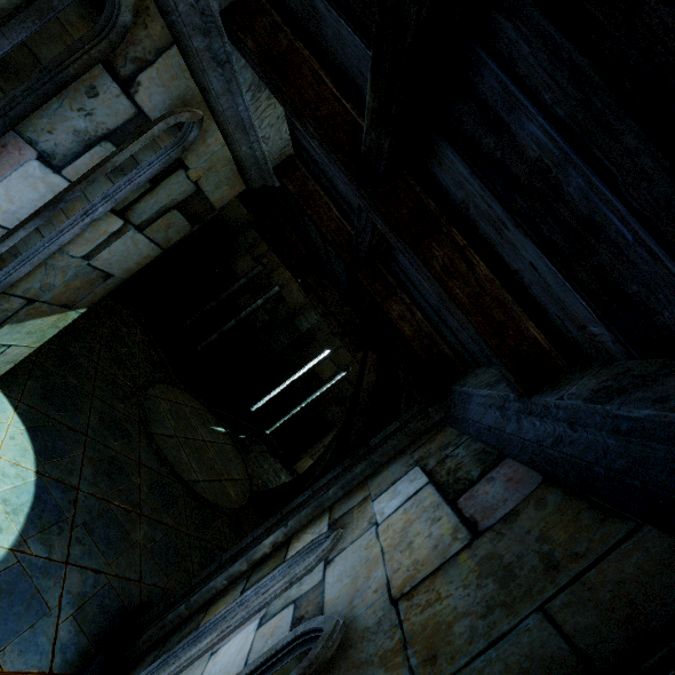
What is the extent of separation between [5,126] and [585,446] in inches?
134

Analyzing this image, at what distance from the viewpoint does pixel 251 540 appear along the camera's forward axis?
3489mm

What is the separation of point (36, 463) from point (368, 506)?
388 centimetres

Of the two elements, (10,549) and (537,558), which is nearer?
(537,558)

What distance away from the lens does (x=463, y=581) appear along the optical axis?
1367 mm

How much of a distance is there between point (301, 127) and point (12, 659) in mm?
4445

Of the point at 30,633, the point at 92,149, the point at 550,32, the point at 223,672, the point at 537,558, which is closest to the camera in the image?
the point at 550,32

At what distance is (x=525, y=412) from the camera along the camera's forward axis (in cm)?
203

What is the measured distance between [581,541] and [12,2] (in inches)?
129

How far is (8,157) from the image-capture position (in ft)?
7.41

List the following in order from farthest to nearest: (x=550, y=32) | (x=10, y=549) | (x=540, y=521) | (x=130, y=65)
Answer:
(x=10, y=549)
(x=130, y=65)
(x=540, y=521)
(x=550, y=32)

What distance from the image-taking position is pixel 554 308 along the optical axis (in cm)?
184

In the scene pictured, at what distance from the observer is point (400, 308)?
3.71 meters

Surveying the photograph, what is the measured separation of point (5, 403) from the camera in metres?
4.20

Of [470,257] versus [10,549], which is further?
[10,549]

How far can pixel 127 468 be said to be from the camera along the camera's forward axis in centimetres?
527

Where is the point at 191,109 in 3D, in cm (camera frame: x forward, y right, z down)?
(285, -113, -176)

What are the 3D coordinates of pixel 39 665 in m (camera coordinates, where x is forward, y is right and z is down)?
(2.81, -2.41, 2.65)

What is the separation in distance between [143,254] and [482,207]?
356 centimetres

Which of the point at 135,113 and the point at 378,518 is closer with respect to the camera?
the point at 378,518

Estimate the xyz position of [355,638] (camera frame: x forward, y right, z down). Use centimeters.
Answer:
(148, 7, 125)

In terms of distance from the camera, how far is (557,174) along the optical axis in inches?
51.9

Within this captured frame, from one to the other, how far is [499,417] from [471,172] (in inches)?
58.4
